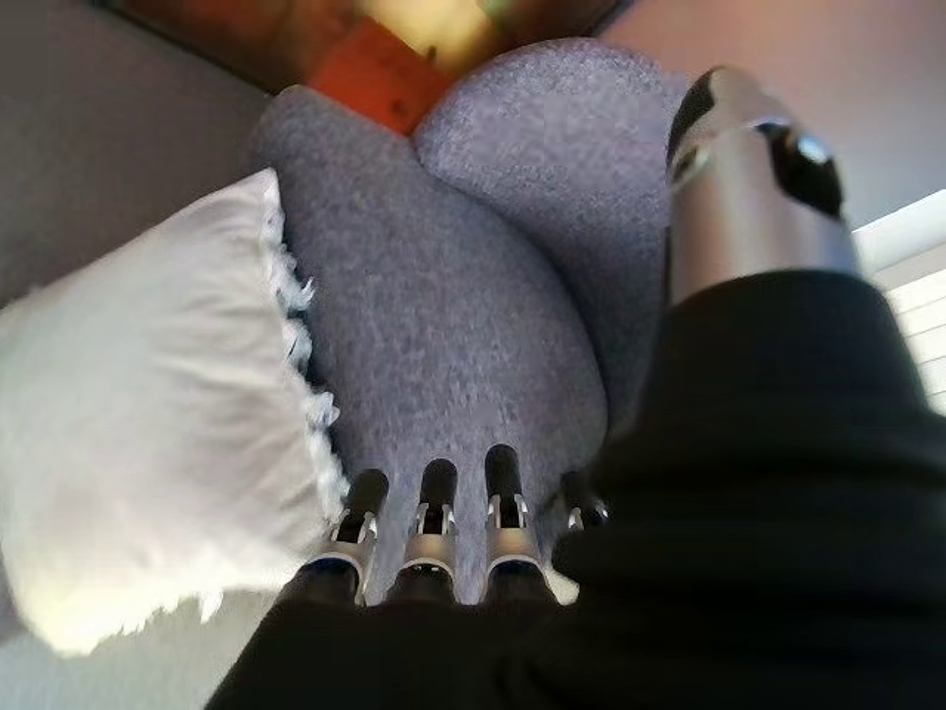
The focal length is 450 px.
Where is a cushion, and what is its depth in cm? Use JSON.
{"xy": [169, 469], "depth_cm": 35.7}
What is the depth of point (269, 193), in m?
0.472
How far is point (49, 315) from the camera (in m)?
0.431
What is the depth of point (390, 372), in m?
0.455
